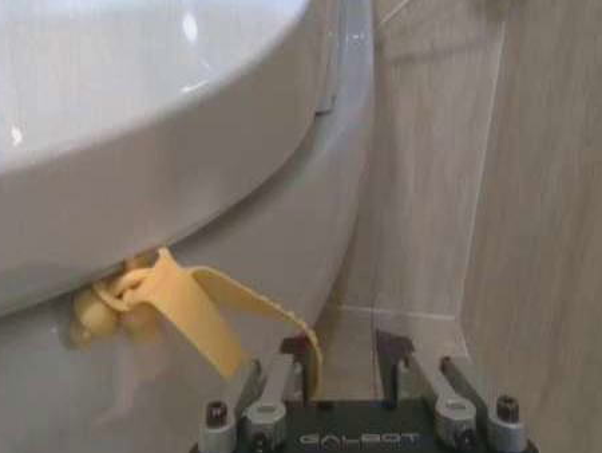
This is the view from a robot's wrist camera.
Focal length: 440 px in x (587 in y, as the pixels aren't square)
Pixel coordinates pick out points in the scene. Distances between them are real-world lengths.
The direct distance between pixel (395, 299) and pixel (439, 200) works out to 169 millimetres.
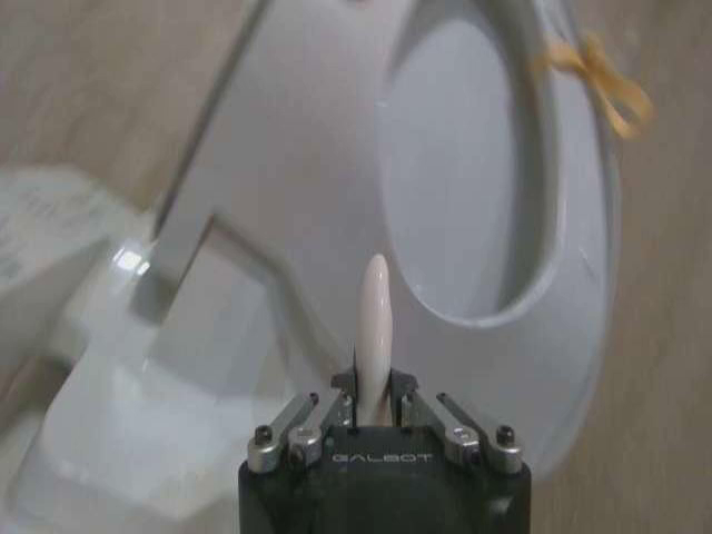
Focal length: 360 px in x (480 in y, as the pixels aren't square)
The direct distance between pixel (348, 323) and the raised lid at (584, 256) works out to 253 millimetres.
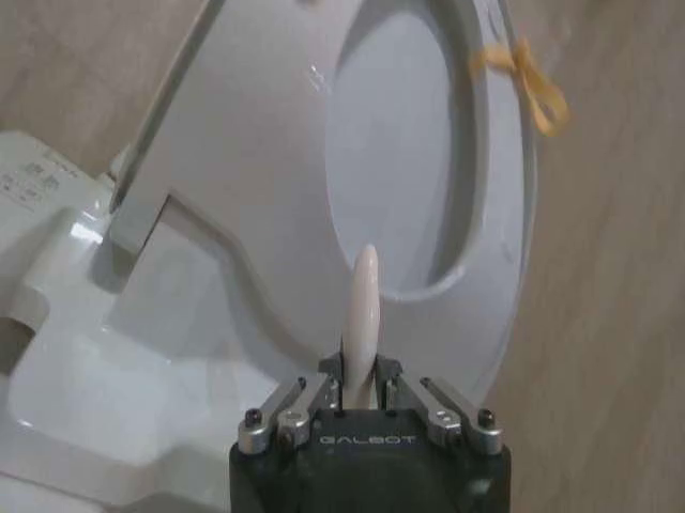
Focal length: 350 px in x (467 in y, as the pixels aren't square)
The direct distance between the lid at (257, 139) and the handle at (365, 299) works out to 133 millimetres.
